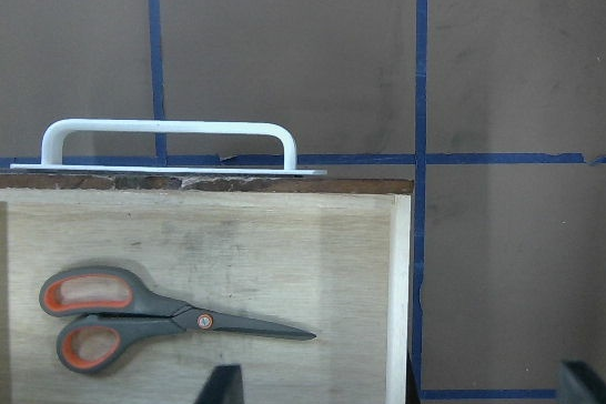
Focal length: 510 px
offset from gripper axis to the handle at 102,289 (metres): left 0.197 / down 0.037
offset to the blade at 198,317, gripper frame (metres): left 0.128 / down 0.057 / forward 0.207
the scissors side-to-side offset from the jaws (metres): left 0.184
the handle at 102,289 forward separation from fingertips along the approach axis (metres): 0.209
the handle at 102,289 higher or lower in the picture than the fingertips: higher
